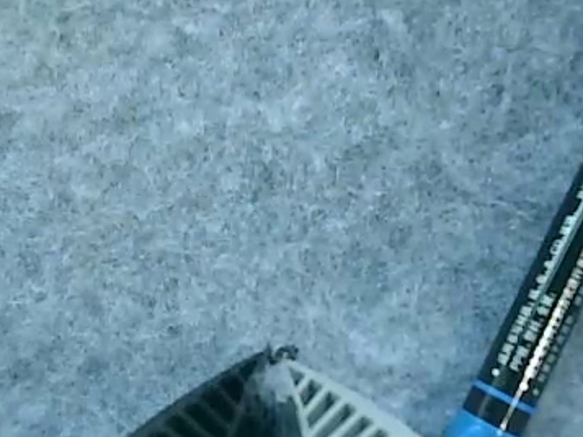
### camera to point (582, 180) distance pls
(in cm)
13.4 cm

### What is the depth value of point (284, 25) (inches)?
6.1 in

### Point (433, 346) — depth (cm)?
13.6 cm

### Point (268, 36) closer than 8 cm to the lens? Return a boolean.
false

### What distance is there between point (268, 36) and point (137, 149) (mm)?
36 mm

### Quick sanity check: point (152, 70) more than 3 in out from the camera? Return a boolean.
true

